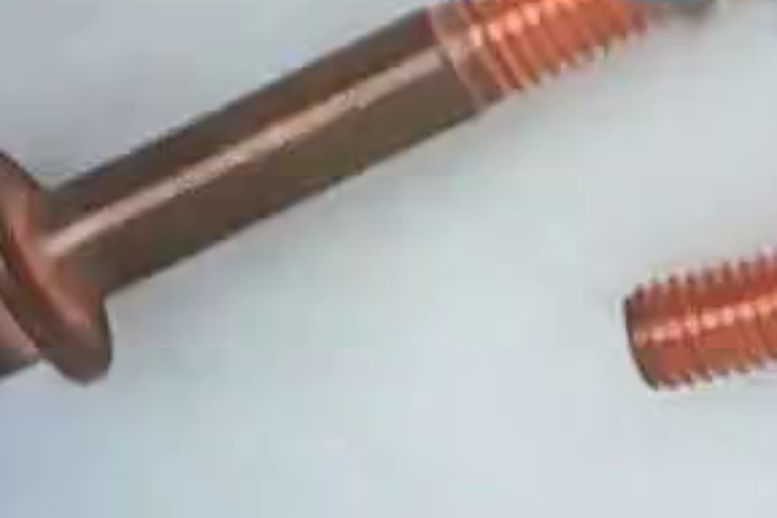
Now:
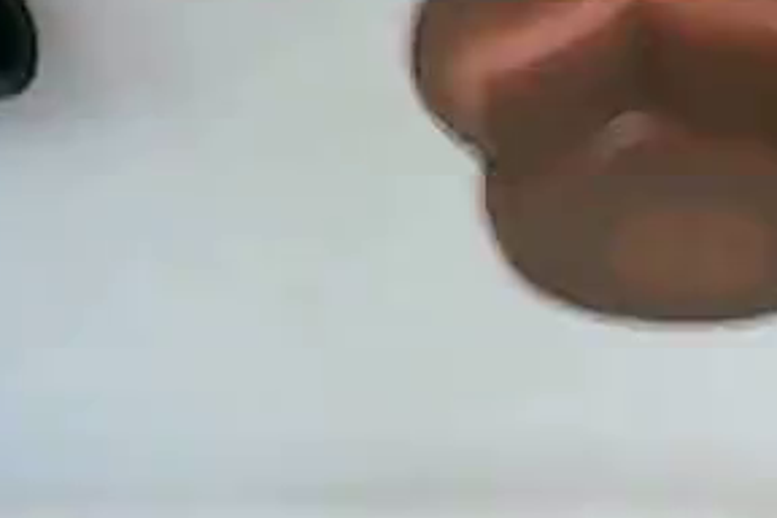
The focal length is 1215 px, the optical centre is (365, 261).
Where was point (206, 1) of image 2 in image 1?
out of view
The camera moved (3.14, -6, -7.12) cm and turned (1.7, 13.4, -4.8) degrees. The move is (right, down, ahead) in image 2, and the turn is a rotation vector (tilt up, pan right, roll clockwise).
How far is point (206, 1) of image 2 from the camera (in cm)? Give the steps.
Match in image 1: out of view, so can't triangulate
Estimated depth: about 26.5 cm
